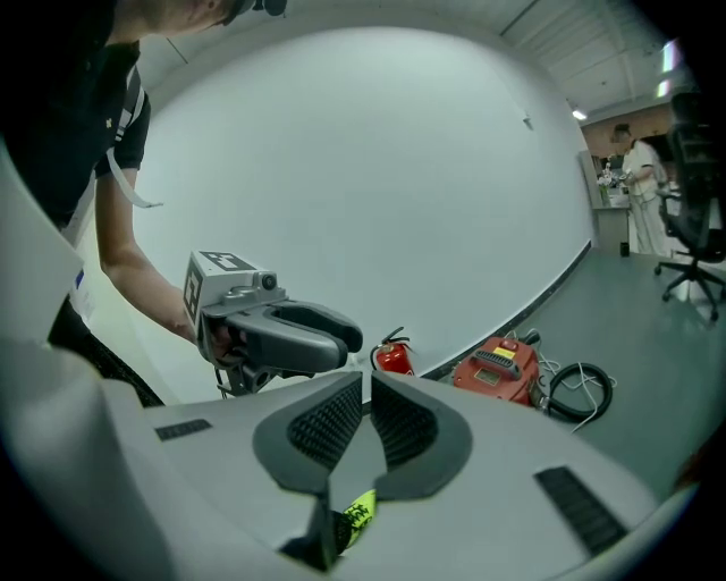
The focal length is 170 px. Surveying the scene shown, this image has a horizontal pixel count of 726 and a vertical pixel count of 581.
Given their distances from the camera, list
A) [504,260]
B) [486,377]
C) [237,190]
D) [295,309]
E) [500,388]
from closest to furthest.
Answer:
[295,309] < [500,388] < [486,377] < [237,190] < [504,260]

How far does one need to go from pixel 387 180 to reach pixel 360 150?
171mm

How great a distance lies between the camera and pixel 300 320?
173 millimetres

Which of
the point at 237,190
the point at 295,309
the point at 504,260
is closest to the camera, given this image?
the point at 295,309

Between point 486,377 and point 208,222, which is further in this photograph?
point 208,222

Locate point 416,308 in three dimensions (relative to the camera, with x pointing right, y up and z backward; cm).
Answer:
(24.4, -9.1, -75.0)

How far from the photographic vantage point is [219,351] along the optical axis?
12.1cm

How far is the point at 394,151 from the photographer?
59.9 cm

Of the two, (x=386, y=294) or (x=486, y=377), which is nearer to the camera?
(x=486, y=377)

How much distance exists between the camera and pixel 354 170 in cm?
59.9

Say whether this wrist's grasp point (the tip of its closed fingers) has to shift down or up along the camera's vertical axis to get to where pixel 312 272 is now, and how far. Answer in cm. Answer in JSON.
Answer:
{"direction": "up", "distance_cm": 11.3}

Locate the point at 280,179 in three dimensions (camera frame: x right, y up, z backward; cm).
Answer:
(-32.3, 42.6, -57.0)

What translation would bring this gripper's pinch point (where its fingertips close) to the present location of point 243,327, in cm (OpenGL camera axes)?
(-8.4, 2.3, -0.6)

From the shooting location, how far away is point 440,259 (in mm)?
719

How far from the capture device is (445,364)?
0.845 meters

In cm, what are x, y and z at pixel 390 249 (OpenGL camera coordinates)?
(11.3, 15.9, -68.1)

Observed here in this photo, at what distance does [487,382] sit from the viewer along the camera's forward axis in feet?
1.119

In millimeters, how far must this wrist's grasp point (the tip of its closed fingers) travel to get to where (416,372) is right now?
878

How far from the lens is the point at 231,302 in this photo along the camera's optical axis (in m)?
0.131

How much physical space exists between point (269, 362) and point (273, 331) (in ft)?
0.079

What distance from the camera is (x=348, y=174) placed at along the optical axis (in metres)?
0.600

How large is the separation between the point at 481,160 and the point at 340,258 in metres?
0.873

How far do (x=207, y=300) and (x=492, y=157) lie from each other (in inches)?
47.94

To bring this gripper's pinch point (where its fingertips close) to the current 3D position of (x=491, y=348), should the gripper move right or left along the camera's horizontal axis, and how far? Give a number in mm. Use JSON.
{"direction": "right", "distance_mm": 398}

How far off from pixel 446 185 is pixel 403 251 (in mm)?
371

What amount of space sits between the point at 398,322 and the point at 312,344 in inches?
27.07

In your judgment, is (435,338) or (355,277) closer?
(355,277)
